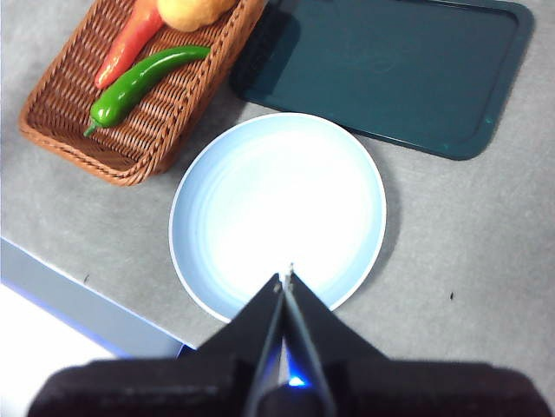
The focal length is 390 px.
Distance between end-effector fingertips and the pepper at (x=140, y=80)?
37.8 cm
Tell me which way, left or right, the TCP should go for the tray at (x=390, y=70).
Right
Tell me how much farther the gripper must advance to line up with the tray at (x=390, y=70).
29.1 cm
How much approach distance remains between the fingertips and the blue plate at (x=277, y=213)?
23.5 cm
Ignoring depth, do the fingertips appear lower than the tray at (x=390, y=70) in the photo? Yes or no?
Yes
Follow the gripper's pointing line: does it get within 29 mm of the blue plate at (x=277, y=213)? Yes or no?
No
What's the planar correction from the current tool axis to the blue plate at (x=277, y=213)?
Left 0.7 cm; down 6.6 cm
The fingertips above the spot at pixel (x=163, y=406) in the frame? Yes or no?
Yes
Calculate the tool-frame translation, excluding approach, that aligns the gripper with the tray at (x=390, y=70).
Right 10.1 cm; up 5.8 cm
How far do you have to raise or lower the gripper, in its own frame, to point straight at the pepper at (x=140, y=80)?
Up 4.6 cm
